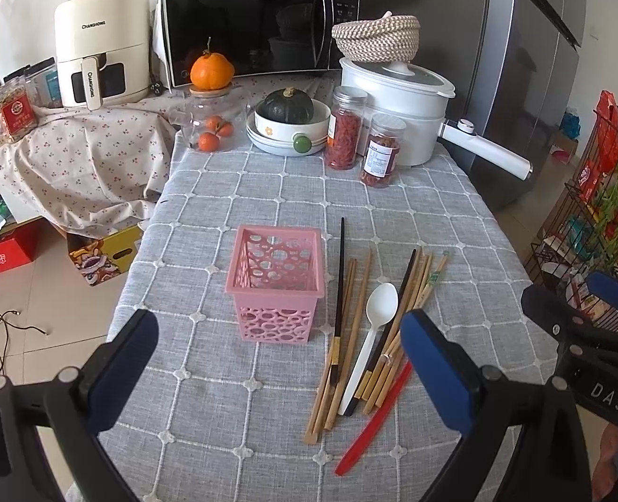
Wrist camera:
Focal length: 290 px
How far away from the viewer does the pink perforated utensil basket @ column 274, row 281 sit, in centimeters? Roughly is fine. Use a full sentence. The distance from the camera to the pink perforated utensil basket @ column 274, row 281 is 31cm.
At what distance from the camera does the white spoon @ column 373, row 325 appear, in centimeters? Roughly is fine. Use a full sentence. From the viewpoint of this photo, the white spoon @ column 373, row 325 is 30cm away.
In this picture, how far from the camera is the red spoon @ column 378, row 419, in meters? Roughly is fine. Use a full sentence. The z-distance from the camera to the red spoon @ column 378, row 419 is 0.24m.
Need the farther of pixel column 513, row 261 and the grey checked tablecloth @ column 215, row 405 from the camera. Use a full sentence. Between pixel column 513, row 261 and the grey checked tablecloth @ column 215, row 405, the greater distance from the camera belongs to pixel column 513, row 261.
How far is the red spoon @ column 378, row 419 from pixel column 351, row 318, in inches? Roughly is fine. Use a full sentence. Pixel column 351, row 318 lies at a distance from the red spoon @ column 378, row 419 of about 5in.
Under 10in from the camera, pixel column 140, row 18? No.
